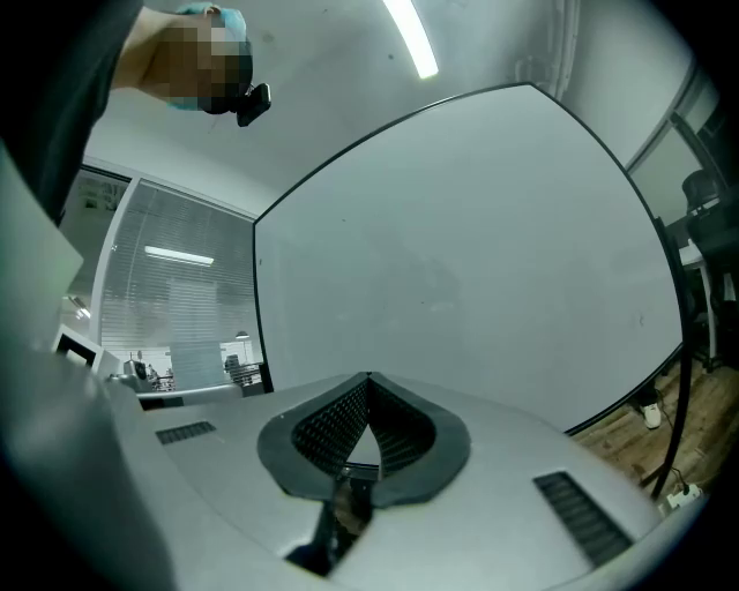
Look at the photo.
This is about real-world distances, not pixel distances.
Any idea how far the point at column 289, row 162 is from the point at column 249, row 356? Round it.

Approximately 1.59 m.

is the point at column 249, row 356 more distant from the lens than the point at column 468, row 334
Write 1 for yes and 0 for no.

1

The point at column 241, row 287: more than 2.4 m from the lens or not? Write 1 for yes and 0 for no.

0

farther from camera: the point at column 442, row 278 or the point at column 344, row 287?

The point at column 344, row 287.

